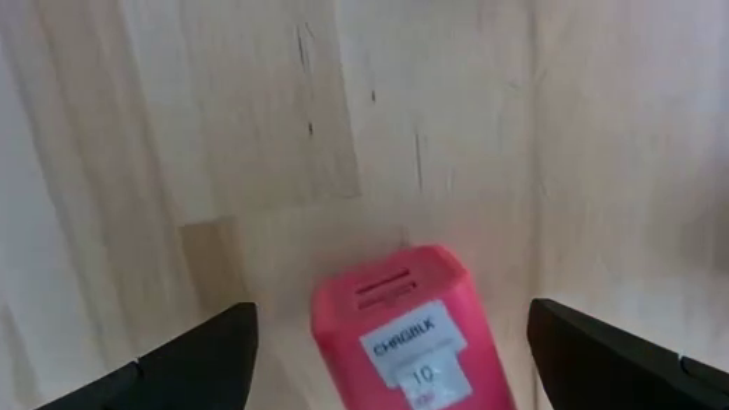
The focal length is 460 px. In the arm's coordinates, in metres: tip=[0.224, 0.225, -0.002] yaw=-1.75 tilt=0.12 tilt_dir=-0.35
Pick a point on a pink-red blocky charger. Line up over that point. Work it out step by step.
Pink-red blocky charger: pixel (414, 367)
Spot straight below the gripper: (406, 327)
Offset right in the picture ≈ -0.002 m
Offset up in the picture ≈ 0.004 m
Picture right, in the arm's axes = (cos(yaw), sin(yaw)) = (cos(-1.75), sin(-1.75)) = (-0.178, -0.984)
Picture up, in the arm's axes = (-sin(yaw), cos(yaw)) = (0.984, -0.178)
Move = offset right × picture right + offset up × picture up = -0.002 × (-0.178, -0.984) + 0.004 × (0.984, -0.178) = (0.004, 0.001) m
New position = tip + move = (0.224, 0.225) + (0.004, 0.001) = (0.228, 0.226) m
Length of the move = √(0.004² + 0.001²) = 0.004 m
Lined up to begin with (within 0.02 m)? 0.004 < 0.02, so yes
